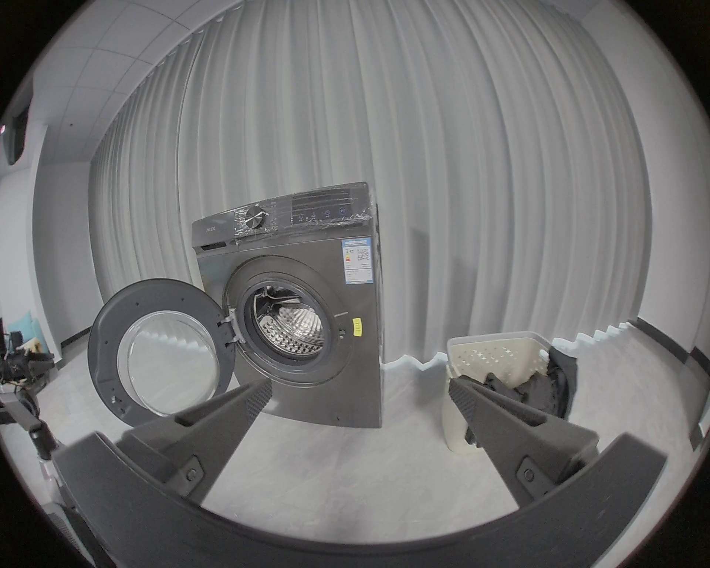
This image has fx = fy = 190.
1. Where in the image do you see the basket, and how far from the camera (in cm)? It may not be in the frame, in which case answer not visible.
(502, 356), 59.6 cm
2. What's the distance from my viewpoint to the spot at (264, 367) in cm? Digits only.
61.0
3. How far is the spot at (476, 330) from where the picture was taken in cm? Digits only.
87.3
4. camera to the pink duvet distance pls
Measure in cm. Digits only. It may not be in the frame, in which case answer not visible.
not visible
